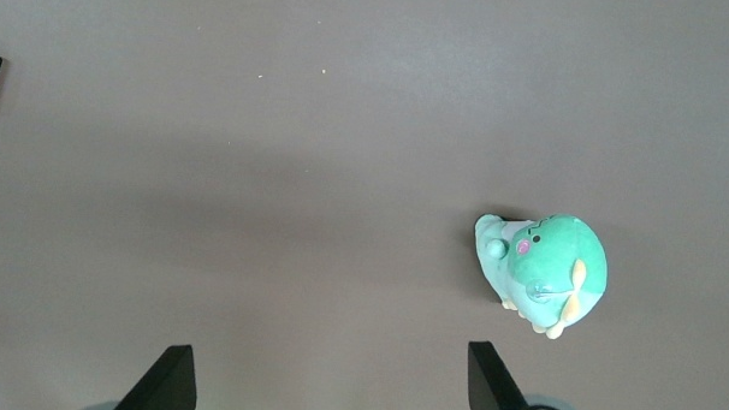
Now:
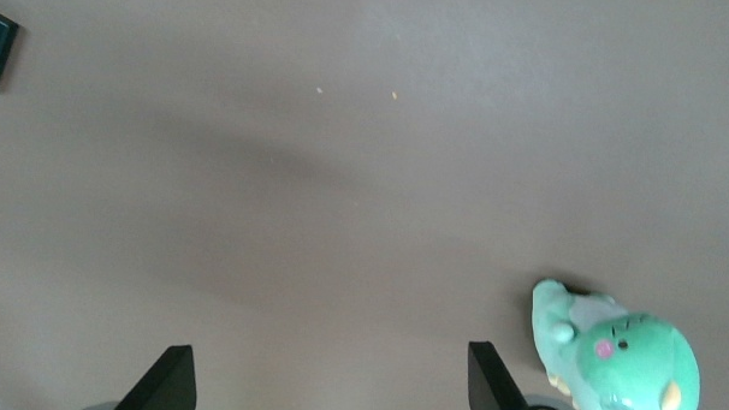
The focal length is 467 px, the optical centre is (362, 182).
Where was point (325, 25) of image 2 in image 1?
[256, 21]
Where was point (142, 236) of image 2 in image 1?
[125, 228]
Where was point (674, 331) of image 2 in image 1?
[576, 220]
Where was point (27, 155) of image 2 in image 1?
[18, 170]
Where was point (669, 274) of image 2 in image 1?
[591, 194]
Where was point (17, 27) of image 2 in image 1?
[0, 59]
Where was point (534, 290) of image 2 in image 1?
[476, 225]
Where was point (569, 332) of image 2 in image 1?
[499, 245]
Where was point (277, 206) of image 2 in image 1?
[239, 183]
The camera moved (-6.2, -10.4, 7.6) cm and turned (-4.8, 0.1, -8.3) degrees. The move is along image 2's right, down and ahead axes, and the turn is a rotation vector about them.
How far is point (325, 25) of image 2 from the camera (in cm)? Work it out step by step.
In image 1: (256, 21)
Lens distortion: small
Without the rotation = (256, 21) rotated by (4.8, -0.1, 8.3) degrees = (280, -39)
Shift in y = -39 − 25 = -64 px
Pixels from centre = -39 − 182 = -221 px
Depth = (focal length × move down − pixels from centre × move ahead) / shift = (467 × (-10.4) − (-221) × 7.6) / (-64) = (-4856.8 − (-1679.6)) / (-64) = -3177.2 / (-64) = 49.6 cm
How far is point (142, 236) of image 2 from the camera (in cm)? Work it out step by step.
In image 1: (125, 228)
Lens distortion: small
Without the rotation = (125, 228) rotated by (4.8, -0.1, 8.3) degrees = (123, 154)
Shift in y = 154 − 236 = -82 px
Pixels from centre = 154 − 182 = -28 px
Depth = (focal length × move down − pixels from centre × move ahead) / shift = (467 × (-10.4) − (-28) × 7.6) / (-82) = (-4856.8 − (-212.8)) / (-82) = -4644 / (-82) = 56.6 cm
